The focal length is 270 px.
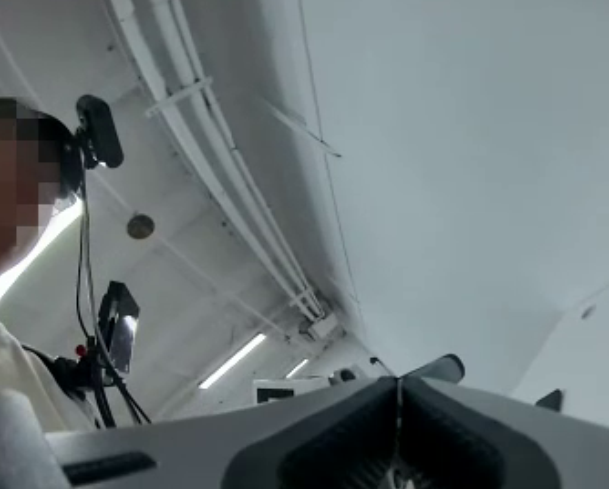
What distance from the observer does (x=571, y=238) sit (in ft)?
1.857

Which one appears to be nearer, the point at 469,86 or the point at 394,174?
the point at 469,86

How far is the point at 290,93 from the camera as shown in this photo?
1531mm

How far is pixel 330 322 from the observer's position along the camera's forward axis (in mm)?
5666

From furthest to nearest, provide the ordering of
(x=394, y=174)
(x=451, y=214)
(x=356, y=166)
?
(x=356, y=166) → (x=394, y=174) → (x=451, y=214)

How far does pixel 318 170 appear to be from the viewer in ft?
6.203

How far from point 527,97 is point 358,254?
1.892m

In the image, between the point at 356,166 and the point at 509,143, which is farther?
the point at 356,166

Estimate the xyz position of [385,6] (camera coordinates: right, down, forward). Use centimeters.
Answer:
(19.0, -72.3, 65.2)

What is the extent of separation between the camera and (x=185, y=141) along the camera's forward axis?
1742 mm

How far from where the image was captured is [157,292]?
3.838 m

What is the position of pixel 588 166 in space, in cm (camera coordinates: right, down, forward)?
(66.8, -19.7, 41.9)

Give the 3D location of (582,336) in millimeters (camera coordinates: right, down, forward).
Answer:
(831, 308, 542)

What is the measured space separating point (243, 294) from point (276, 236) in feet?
7.138

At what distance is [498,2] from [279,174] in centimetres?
239.8

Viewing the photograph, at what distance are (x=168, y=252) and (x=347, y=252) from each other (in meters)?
2.373

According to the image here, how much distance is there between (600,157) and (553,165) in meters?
0.134

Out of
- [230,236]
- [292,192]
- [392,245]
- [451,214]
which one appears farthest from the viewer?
[230,236]

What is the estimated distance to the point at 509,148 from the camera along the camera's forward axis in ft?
1.982

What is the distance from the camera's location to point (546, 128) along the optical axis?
0.471 metres

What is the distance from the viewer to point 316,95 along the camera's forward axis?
4.353ft

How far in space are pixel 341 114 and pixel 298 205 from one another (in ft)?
5.487
